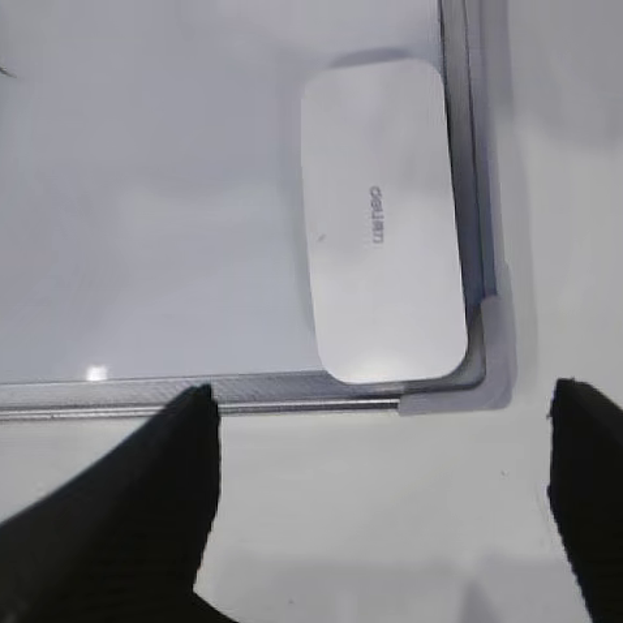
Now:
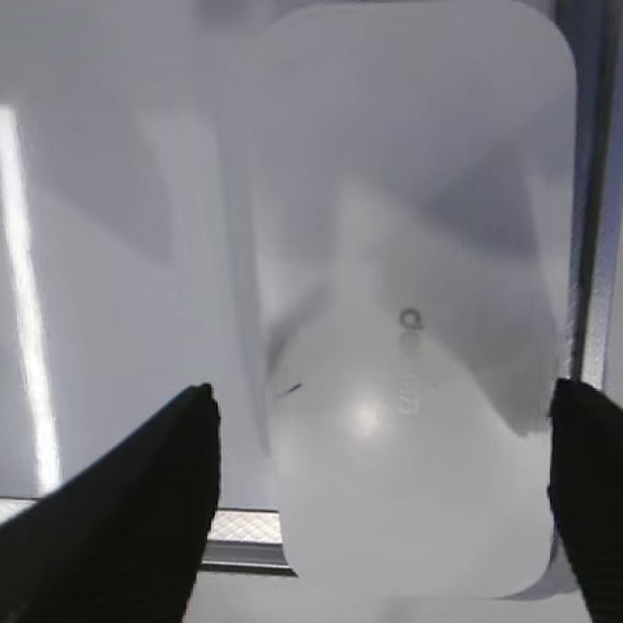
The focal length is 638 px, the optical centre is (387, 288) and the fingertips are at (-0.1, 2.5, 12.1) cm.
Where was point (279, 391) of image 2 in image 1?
[314, 240]
